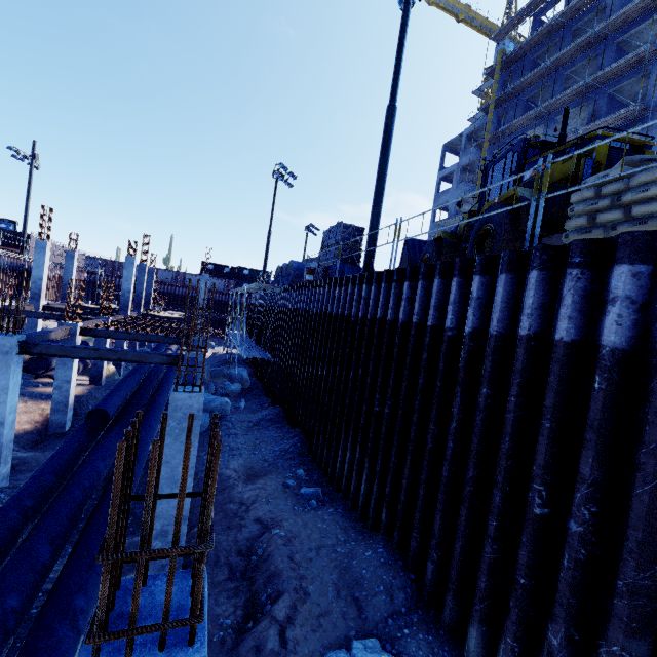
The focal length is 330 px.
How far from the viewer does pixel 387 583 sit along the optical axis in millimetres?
5723

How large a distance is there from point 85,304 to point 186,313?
28.0m

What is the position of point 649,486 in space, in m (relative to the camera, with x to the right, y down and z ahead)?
(3.01, 1.48, 3.08)

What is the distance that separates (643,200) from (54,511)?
1125cm

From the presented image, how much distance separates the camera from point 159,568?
636 cm

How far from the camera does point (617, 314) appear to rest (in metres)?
3.49

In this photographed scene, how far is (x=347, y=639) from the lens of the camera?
193 inches

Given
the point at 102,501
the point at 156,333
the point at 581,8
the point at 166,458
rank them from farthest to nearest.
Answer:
the point at 581,8
the point at 156,333
the point at 102,501
the point at 166,458

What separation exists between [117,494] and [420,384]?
18.2 ft

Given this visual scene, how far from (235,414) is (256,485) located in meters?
6.25

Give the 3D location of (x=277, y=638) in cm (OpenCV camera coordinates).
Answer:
(-74, 450, 477)

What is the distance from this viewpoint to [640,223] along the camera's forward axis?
4.34m

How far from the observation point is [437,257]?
37.1 ft

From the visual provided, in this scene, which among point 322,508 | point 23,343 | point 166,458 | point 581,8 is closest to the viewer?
point 166,458

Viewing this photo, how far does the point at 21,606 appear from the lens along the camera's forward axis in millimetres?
4777

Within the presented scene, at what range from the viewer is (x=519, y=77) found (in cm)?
3456

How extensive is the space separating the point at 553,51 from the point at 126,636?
49.1m

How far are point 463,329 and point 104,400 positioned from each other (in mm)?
11800

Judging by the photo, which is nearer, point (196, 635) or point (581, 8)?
point (196, 635)

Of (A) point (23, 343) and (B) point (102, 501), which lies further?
(A) point (23, 343)

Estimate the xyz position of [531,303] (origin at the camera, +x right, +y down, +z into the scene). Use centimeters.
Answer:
(273, -34, 442)

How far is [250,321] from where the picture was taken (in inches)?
1133

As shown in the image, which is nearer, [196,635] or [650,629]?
[196,635]
